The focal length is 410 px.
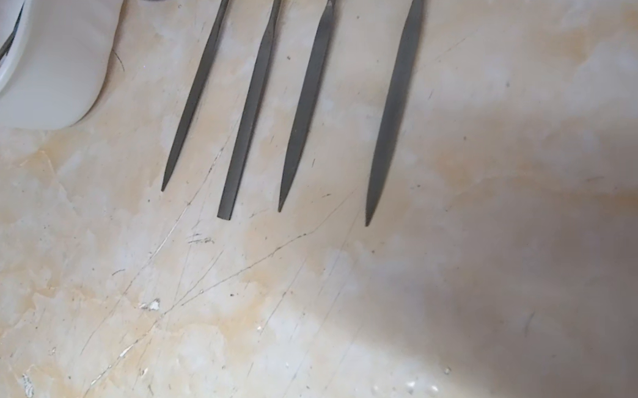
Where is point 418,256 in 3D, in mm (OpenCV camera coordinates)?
(39, 23, 176)

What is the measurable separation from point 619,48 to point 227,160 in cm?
16.3

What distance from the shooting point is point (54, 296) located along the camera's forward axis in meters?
0.242

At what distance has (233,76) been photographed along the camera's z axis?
0.753ft

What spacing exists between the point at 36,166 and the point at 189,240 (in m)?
0.154

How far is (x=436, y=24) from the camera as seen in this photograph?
197 mm

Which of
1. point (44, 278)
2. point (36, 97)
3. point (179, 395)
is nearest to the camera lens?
point (179, 395)

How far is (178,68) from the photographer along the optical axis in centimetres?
24.5

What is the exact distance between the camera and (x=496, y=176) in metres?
0.174

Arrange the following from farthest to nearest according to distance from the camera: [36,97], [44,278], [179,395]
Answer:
[44,278] > [36,97] > [179,395]

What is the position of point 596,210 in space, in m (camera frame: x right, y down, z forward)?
(0.094, 0.005, 0.161)

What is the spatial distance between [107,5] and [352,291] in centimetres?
21.9

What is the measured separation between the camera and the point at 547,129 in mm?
172

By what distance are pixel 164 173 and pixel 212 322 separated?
3.39 inches

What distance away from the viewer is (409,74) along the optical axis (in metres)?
0.195

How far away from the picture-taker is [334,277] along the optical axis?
184 mm

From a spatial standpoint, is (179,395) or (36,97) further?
(36,97)

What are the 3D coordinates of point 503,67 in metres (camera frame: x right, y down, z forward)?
(0.070, -0.047, 0.183)

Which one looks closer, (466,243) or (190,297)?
(466,243)

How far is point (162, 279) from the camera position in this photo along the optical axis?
0.706 ft

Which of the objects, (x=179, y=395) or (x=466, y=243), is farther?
(x=179, y=395)

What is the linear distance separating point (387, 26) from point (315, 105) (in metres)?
0.045

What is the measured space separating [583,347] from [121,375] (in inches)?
8.40
